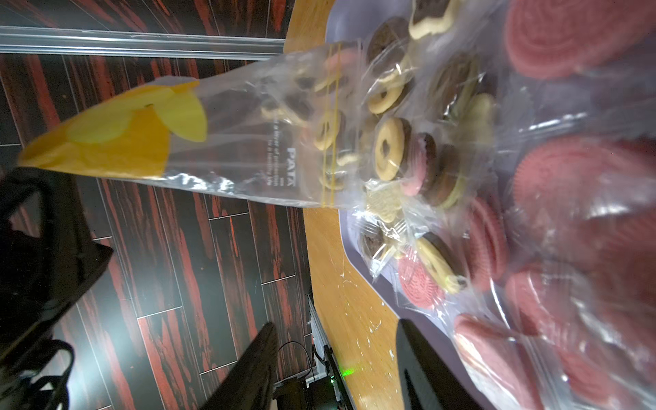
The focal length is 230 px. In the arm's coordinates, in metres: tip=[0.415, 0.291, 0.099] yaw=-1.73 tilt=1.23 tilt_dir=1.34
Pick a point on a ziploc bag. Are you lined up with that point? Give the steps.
Ziploc bag: pixel (251, 158)
Going straight down, the gripper lands at: (457, 294)
Offset right in the picture ≈ -0.082 m
Offset up in the picture ≈ 0.053 m
Picture right, in the arm's axes = (cos(yaw), sin(yaw)) = (cos(-1.73), sin(-1.73)) = (-0.159, -0.987)
Picture up, in the arm's axes = (-sin(yaw), cos(yaw)) = (0.987, -0.159)
Move = offset right × picture right + offset up × picture up = -0.082 × (-0.159, -0.987) + 0.053 × (0.987, -0.159) = (0.065, 0.073) m
Target = tip + move = (0.415, 0.291) + (0.065, 0.073) = (0.480, 0.364) m
Length of the move = √(0.065² + 0.073²) = 0.098 m
Lined up (within 0.02 m)? 0.098 ≥ 0.02, so no
